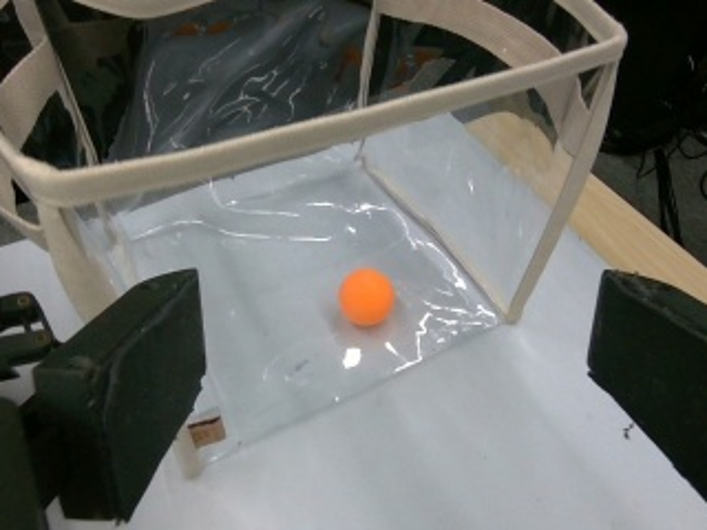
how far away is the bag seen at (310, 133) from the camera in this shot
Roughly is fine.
0.15m.
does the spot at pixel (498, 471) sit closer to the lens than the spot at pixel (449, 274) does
Yes.
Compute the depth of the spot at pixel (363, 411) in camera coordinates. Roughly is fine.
0.31m.
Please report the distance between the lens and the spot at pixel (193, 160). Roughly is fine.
0.14m.
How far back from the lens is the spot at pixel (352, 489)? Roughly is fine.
0.28m.
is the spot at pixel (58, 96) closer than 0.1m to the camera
No.
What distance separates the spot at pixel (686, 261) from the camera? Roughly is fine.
0.43m.
